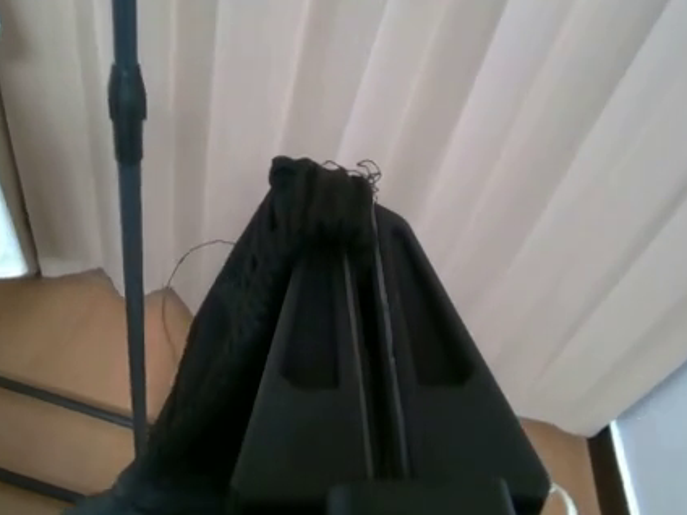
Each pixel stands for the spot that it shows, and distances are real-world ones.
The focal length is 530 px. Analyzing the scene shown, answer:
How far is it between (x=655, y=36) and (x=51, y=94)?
3.098 feet

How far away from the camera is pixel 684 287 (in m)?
0.961

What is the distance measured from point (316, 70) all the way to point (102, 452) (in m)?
0.819

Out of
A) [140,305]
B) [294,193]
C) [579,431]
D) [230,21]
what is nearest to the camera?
[294,193]

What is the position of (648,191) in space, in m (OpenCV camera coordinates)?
(0.474, -0.102, 0.841)

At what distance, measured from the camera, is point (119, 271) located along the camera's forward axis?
3.885ft

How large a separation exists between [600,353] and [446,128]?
61.4 cm

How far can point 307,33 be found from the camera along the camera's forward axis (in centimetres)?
81.2

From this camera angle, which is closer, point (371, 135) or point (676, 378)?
point (371, 135)

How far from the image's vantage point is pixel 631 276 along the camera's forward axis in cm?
96.3

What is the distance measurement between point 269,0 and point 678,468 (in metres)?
1.125

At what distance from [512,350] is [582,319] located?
0.167m

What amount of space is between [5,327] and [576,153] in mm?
1190

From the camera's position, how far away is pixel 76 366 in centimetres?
111.4

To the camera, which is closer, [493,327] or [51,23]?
[51,23]

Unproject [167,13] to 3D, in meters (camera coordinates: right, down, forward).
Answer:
(-0.279, -0.388, 0.815)

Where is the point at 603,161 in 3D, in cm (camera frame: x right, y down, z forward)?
(39.4, -14.7, 81.8)

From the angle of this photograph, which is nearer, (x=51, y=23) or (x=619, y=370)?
(x=51, y=23)

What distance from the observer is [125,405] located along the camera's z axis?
1.086 meters

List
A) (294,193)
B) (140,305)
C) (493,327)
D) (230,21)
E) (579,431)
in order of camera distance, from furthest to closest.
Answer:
1. (579,431)
2. (493,327)
3. (230,21)
4. (140,305)
5. (294,193)

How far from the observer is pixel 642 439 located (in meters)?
1.176

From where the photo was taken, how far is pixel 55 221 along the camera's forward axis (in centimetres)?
110.6

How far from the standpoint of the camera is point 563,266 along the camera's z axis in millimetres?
977
